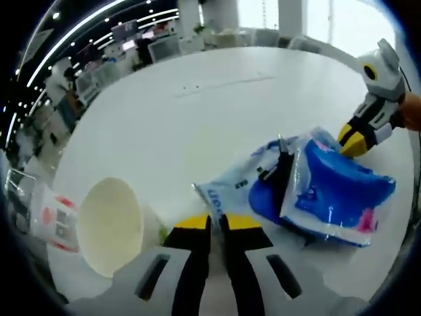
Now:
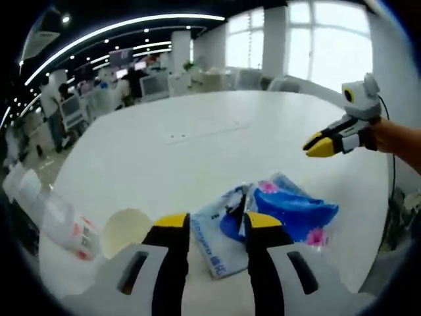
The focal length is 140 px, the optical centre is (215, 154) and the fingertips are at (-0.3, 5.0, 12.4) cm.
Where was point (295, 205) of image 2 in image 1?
[354, 172]
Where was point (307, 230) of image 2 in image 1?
[360, 208]
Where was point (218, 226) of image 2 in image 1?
[245, 199]
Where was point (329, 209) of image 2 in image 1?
[386, 183]
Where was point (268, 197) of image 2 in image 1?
[323, 157]
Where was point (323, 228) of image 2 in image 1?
[375, 209]
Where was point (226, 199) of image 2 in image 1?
[257, 159]
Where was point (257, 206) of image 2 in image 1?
[309, 168]
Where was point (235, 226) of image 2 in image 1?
[270, 198]
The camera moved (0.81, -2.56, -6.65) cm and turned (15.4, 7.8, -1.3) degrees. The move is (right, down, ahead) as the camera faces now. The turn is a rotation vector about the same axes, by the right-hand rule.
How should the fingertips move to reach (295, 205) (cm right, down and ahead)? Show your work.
Match in image 1: (354, 172)
Lens distortion: too large to triangulate
Depth by eye ≈ 14.7 cm
Right of the camera ≈ 10.1 cm
Down from the camera ≈ 6.5 cm
From the fingertips = (right, down, depth) - fingertips = (10.1, 6.5, 14.7) - (-0.3, 5.0, 12.4) = (10.4, 1.5, 2.3) cm
If I closed now, would that point be between the fingertips? no
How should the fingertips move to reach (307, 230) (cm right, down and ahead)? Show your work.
Match in image 1: (360, 208)
Lens distortion: too large to triangulate
Depth by eye ≈ 13.8 cm
Right of the camera ≈ 12.4 cm
Down from the camera ≈ 10.2 cm
From the fingertips = (right, down, depth) - fingertips = (12.4, 10.2, 13.8) - (-0.3, 5.0, 12.4) = (12.7, 5.2, 1.4) cm
If I closed now, would that point be between the fingertips? no
